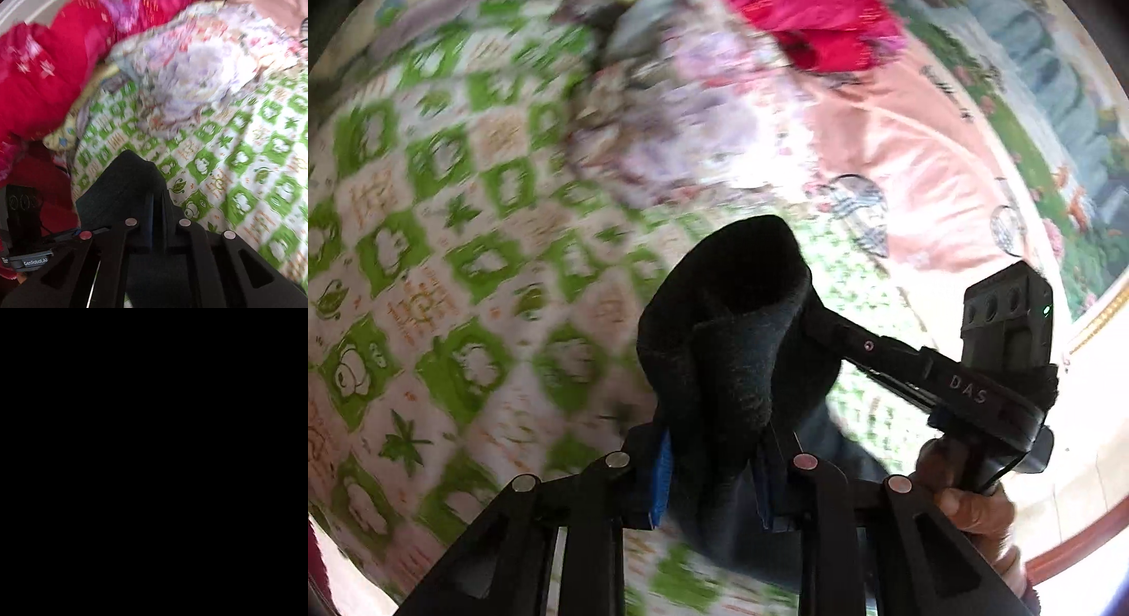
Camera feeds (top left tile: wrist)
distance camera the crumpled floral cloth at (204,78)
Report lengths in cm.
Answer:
Looks like 22.4 centimetres.
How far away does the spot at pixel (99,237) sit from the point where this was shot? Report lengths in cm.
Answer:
Maybe 6.6 centimetres.
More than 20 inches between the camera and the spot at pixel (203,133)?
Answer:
no
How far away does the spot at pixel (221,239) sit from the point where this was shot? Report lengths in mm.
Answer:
Maybe 63 millimetres.
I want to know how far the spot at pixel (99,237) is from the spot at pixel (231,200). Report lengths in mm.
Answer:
Close to 151 millimetres.
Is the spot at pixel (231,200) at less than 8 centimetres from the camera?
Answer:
no
